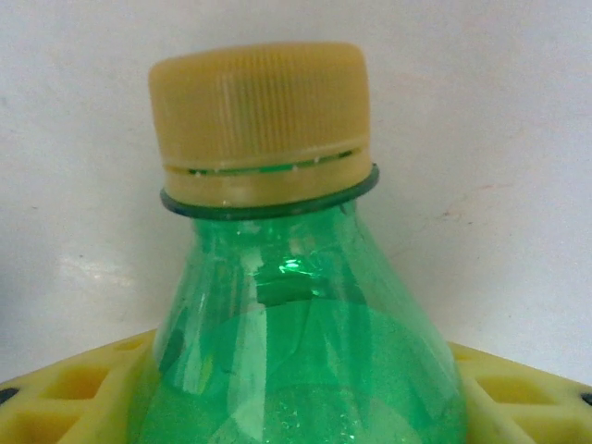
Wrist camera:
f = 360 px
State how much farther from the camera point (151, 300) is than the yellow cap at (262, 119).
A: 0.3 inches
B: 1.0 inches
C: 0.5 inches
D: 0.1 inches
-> B
